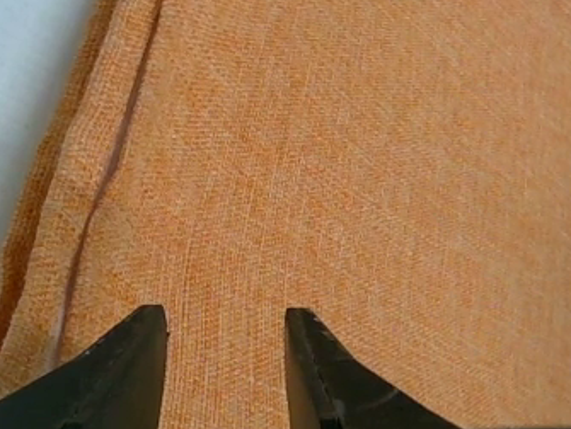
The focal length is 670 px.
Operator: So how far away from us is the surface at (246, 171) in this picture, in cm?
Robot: 23.6
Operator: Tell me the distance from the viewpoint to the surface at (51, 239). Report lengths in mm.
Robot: 168
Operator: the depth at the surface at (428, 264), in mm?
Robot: 292
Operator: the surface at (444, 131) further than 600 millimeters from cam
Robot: Nope
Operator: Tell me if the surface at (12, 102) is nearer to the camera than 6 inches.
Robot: Nope
